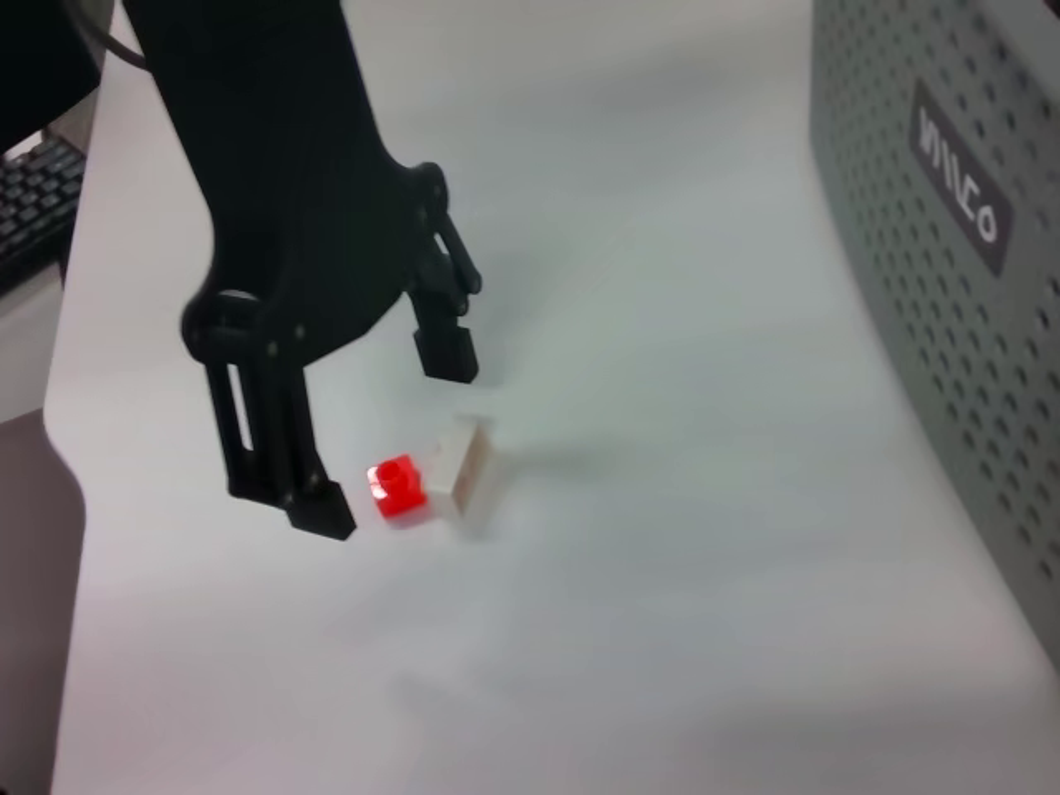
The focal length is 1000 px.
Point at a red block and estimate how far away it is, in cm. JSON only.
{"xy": [398, 484], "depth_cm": 33.1}
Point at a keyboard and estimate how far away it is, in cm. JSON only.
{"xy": [40, 201], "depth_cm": 76.1}
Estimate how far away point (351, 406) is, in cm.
36.9
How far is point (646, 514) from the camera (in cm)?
32.1
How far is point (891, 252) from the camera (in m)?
0.30
